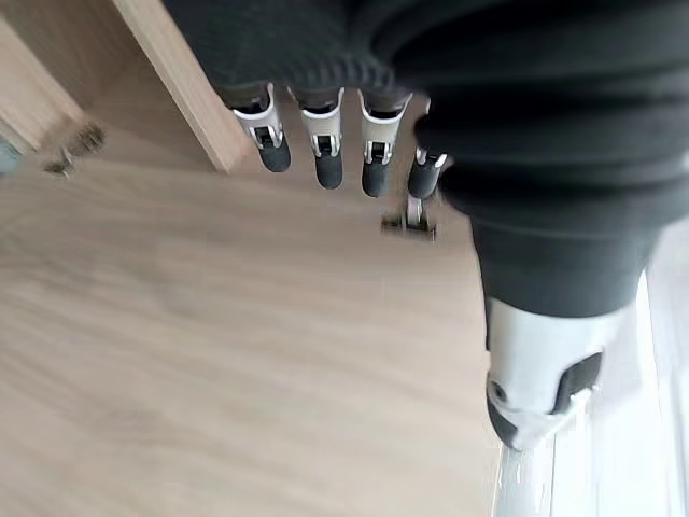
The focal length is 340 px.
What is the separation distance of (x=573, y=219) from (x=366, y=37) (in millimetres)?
48

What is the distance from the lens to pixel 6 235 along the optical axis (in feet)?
1.67

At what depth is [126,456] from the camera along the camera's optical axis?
33.7cm

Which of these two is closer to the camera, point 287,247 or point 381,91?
point 381,91

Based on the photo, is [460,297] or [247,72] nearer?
[247,72]

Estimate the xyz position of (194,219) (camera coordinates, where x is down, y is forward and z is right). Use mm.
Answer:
(-79, 453, -212)

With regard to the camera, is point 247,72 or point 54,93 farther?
point 54,93

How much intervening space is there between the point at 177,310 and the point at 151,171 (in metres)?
0.25

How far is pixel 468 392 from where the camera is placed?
0.31m

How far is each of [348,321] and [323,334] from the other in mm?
29

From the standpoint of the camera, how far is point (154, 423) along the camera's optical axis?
0.35 meters

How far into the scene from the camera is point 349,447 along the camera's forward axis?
0.31 metres

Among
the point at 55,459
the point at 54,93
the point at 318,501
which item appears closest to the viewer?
the point at 318,501

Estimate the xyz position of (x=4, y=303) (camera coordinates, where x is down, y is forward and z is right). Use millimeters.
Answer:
(35, 452, -471)

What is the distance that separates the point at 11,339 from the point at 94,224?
17.8 centimetres

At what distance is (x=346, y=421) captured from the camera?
31.5cm

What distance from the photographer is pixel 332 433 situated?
313 millimetres

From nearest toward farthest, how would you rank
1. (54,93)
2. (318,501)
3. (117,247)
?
(318,501) < (117,247) < (54,93)

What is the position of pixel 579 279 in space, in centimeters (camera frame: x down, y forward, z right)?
(0.0, 6.2, 4.2)

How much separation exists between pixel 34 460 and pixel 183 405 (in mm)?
173

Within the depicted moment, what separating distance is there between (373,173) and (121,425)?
1.228 feet

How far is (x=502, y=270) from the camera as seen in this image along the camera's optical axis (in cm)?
7.0

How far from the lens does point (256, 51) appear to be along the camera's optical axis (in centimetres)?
7.0
